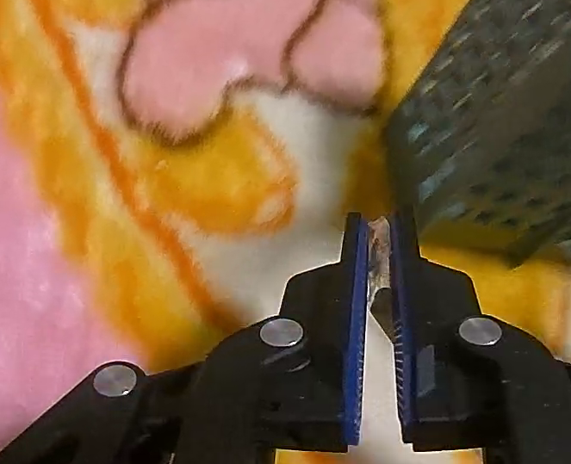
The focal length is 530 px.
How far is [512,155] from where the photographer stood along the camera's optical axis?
0.526 feet

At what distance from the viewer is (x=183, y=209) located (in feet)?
0.60

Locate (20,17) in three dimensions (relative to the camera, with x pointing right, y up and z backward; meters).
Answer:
(-0.114, 0.081, -0.189)

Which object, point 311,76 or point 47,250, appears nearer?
point 47,250

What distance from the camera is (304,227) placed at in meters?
0.20

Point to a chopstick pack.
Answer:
(381, 245)

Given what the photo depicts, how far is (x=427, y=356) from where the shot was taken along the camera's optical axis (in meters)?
0.08

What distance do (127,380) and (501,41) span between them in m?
0.15

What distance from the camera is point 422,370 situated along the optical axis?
80mm

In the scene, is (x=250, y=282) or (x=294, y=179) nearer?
(x=250, y=282)

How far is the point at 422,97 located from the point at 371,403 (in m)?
0.12

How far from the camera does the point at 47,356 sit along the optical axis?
146 millimetres

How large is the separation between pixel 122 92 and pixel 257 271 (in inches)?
3.34

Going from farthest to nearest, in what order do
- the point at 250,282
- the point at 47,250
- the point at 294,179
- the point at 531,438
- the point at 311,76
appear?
the point at 311,76, the point at 294,179, the point at 250,282, the point at 47,250, the point at 531,438

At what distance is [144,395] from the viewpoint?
0.07 metres

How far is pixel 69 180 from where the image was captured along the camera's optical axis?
172 millimetres

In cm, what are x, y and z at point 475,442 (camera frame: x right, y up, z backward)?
(2.7, -3.4, -7.3)

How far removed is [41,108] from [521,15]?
0.17m
